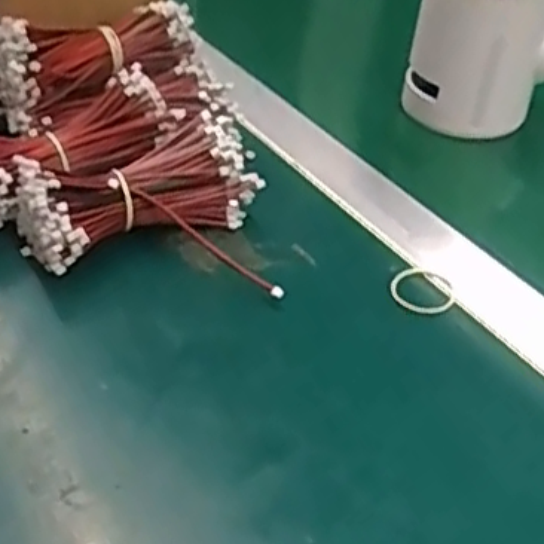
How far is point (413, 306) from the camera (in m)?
0.441
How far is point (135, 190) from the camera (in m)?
0.448
